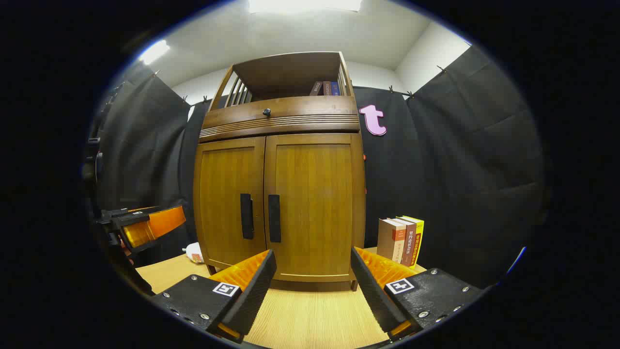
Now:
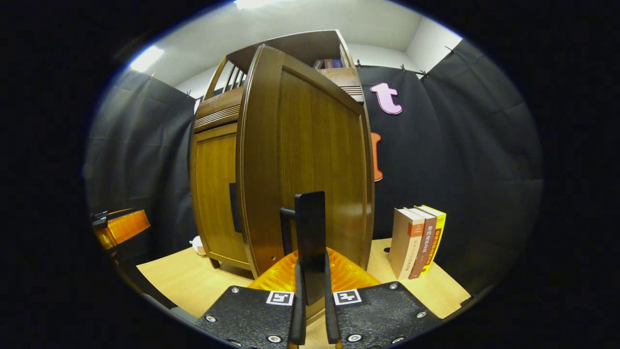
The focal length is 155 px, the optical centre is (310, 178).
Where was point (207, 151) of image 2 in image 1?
[213, 161]
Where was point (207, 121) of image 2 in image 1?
[214, 133]
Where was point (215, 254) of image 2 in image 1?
[215, 261]
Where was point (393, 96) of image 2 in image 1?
[379, 117]
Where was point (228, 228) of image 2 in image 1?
[233, 235]
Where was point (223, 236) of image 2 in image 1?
[226, 243]
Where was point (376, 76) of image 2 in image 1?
[365, 98]
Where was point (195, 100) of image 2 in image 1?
[190, 106]
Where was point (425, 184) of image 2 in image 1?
[405, 198]
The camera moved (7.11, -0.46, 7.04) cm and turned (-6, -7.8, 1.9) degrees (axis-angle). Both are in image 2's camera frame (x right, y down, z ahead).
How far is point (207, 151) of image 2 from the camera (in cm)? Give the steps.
Same point in image 1: (213, 161)
Lens distortion: too large to triangulate
Depth by eye: about 43.0 cm
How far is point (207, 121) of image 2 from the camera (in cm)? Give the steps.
Same point in image 1: (214, 133)
Lens distortion: too large to triangulate
Depth by eye: about 43.5 cm
